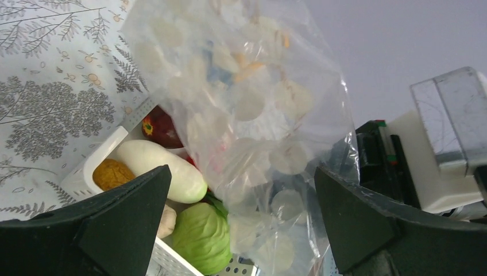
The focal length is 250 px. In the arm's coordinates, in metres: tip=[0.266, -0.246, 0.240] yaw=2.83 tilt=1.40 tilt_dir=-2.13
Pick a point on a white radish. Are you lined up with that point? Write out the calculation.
White radish: at (140, 153)
Spot straight below the gripper: (73, 203)
Gap right in the picture ≈ 0.041 m
Gap up in the picture ≈ 0.061 m
Picture right, in the arm's axes = (cos(yaw), sin(yaw)) = (cos(2.83), sin(2.83)) = (-0.952, 0.307)
Picture up, in the arm's axes = (-sin(yaw), cos(yaw)) = (-0.307, -0.952)
Move = gap right * picture right + gap up * picture up = 0.041 * (-0.952, 0.307) + 0.061 * (-0.307, -0.952) = (-0.058, -0.045) m
Goal = tip + move = (0.266, -0.246) + (-0.058, -0.045) = (0.208, -0.291) m
Distance to move = sqrt((-0.058)^2 + (-0.045)^2) = 0.073 m
Lined up (within 0.02 m)? 0.073 >= 0.02, so no
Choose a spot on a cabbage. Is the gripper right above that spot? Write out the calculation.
Cabbage: at (201, 231)
Spot straight below the gripper: (73, 203)
Gap right in the picture ≈ 0.124 m
Gap up in the picture ≈ -0.025 m
Picture right, in the arm's axes = (cos(yaw), sin(yaw)) = (cos(2.83), sin(2.83)) = (-0.952, 0.307)
Picture up, in the arm's axes = (-sin(yaw), cos(yaw)) = (-0.307, -0.952)
Move = gap right * picture right + gap up * picture up = 0.124 * (-0.952, 0.307) + (-0.025) * (-0.307, -0.952) = (-0.110, 0.062) m
Goal = tip + move = (0.266, -0.246) + (-0.110, 0.062) = (0.156, -0.184) m
Distance to move = sqrt((-0.110)^2 + 0.062^2) = 0.126 m
Lined up (within 0.02 m)? 0.126 >= 0.02, so no
